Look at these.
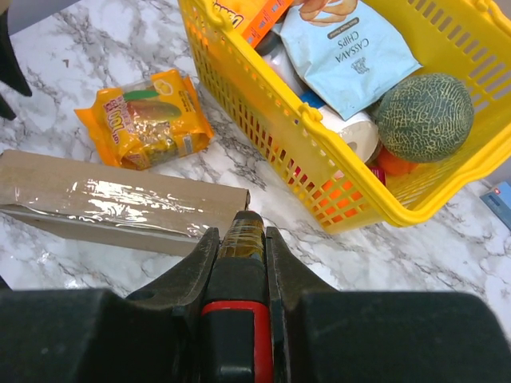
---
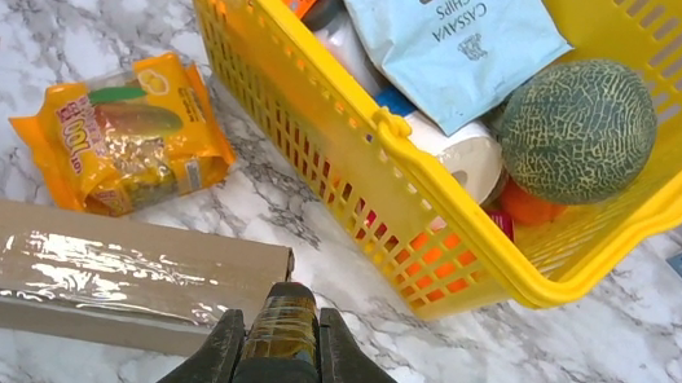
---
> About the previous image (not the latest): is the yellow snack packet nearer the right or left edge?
Left.
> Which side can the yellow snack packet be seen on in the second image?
Left.
